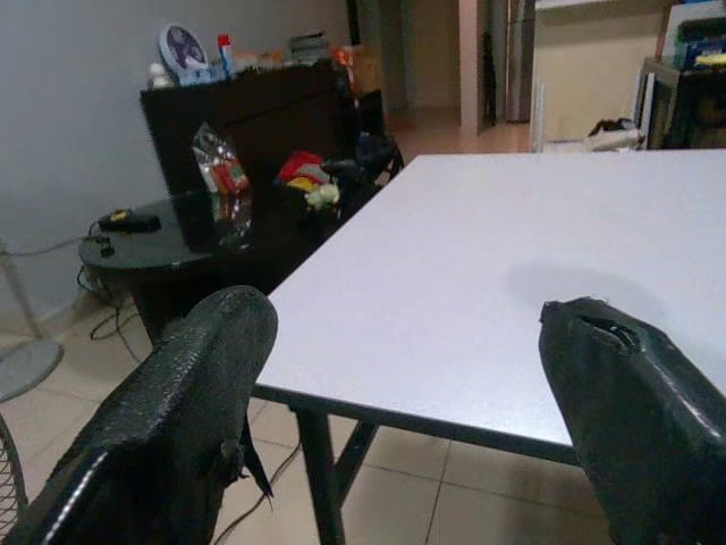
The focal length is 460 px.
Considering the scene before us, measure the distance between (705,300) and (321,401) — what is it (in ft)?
1.117

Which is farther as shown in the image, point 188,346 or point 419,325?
point 419,325

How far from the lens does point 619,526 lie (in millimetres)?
74

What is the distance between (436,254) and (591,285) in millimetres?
165

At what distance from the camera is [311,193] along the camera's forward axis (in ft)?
4.528

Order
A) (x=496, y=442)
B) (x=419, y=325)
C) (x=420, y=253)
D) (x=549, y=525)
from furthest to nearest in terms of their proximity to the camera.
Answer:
(x=549, y=525) > (x=420, y=253) > (x=419, y=325) > (x=496, y=442)

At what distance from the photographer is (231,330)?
0.081 metres

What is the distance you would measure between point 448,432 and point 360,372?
0.086 m

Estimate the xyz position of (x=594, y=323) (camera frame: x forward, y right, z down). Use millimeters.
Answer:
(82, 40, 9)

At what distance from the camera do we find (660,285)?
43.0cm

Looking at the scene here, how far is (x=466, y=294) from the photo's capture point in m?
0.453

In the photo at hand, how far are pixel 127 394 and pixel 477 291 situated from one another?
0.418 meters

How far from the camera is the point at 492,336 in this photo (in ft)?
1.295

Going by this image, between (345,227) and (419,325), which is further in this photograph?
(345,227)

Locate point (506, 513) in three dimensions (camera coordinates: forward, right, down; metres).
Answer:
(0.882, 0.262, 0.453)

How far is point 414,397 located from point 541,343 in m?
0.251

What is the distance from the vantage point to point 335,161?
53.48 inches

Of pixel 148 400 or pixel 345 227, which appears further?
pixel 345 227

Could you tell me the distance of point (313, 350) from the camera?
405 millimetres

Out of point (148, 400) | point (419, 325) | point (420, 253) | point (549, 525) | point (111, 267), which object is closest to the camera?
point (148, 400)

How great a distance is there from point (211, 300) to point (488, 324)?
35.1 cm

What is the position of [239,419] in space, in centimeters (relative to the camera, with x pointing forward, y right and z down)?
(8.4, -2.3, 2.6)

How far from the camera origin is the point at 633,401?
0.229 ft
